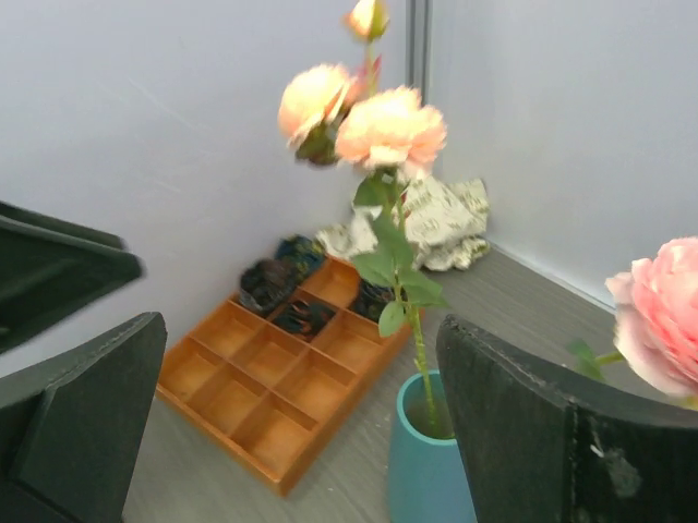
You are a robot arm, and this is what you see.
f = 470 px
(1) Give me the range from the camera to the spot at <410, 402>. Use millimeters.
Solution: 421mm
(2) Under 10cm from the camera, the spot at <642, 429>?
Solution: Yes
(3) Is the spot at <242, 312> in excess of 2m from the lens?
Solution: No
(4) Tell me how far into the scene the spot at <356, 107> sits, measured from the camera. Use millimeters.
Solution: 319mm
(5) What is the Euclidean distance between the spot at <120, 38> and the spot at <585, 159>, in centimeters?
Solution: 61.5cm
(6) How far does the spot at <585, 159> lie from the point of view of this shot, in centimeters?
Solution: 68.3cm
